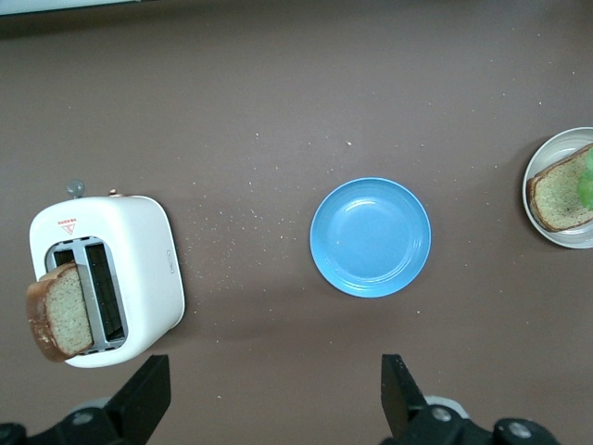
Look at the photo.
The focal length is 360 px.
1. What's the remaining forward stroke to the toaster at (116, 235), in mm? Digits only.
292
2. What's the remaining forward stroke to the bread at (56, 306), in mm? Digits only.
243
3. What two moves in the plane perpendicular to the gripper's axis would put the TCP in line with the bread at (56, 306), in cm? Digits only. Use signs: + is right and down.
[-27.1, 5.2]
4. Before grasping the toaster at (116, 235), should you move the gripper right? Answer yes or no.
no
